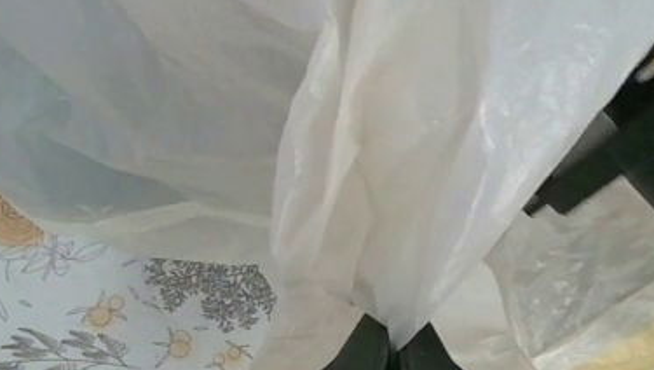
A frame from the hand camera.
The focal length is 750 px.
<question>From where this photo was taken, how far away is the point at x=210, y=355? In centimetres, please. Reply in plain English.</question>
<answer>The camera sees the point at x=210, y=355 at a depth of 41.7 cm.</answer>
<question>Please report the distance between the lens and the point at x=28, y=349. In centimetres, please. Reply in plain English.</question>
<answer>The image puts the point at x=28, y=349 at a depth of 42.8 cm.</answer>
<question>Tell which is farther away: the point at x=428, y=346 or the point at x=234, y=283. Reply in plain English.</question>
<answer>For the point at x=428, y=346 versus the point at x=234, y=283, the deeper object is the point at x=234, y=283.</answer>
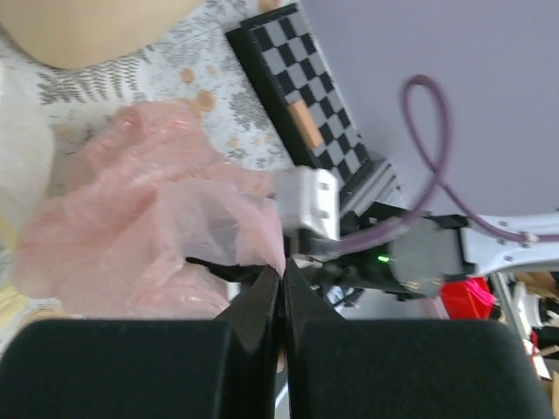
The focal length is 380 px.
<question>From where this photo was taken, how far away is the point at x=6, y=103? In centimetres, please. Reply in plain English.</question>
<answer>The camera sees the point at x=6, y=103 at a depth of 23.2 cm.</answer>
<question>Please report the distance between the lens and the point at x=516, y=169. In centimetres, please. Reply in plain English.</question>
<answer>The image puts the point at x=516, y=169 at a depth of 71.9 cm.</answer>
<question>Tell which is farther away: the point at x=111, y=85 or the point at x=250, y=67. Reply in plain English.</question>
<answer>For the point at x=111, y=85 versus the point at x=250, y=67, the deeper object is the point at x=250, y=67.</answer>
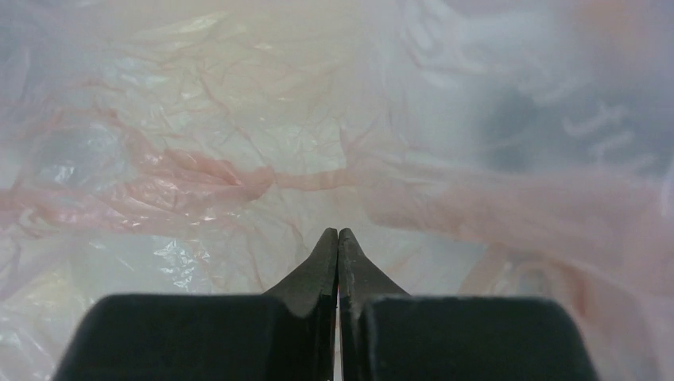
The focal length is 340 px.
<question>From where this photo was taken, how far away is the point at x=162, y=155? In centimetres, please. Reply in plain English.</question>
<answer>The camera sees the point at x=162, y=155 at a depth of 31.0 cm.</answer>
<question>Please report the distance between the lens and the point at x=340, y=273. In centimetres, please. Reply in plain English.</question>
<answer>The image puts the point at x=340, y=273 at a depth of 9.6 cm.</answer>
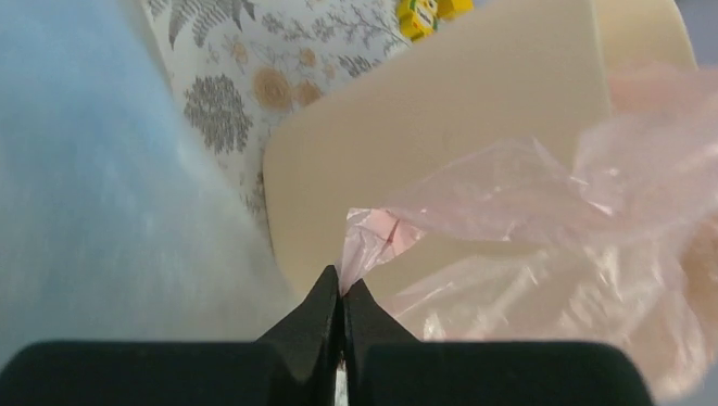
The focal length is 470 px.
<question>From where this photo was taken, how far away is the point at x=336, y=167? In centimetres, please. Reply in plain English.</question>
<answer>The camera sees the point at x=336, y=167 at a depth of 30.5 cm.</answer>
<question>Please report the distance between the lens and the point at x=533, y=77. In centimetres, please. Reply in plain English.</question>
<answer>The image puts the point at x=533, y=77 at a depth of 20.2 cm.</answer>
